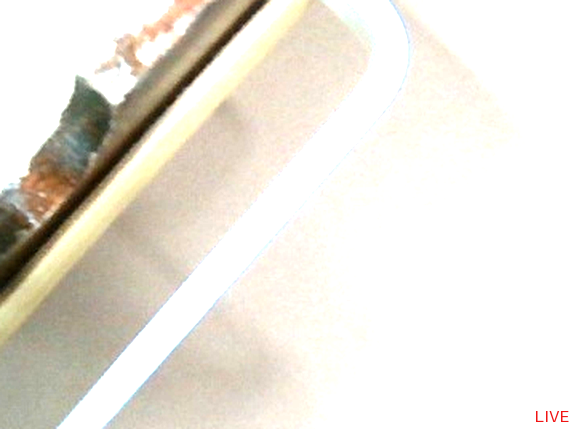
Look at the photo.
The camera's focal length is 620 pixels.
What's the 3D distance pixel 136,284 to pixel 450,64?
18.1 cm
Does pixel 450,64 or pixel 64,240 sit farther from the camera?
pixel 450,64
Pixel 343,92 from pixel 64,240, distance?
19.5 cm
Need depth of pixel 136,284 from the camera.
28.9 cm
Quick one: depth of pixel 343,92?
29.8 cm
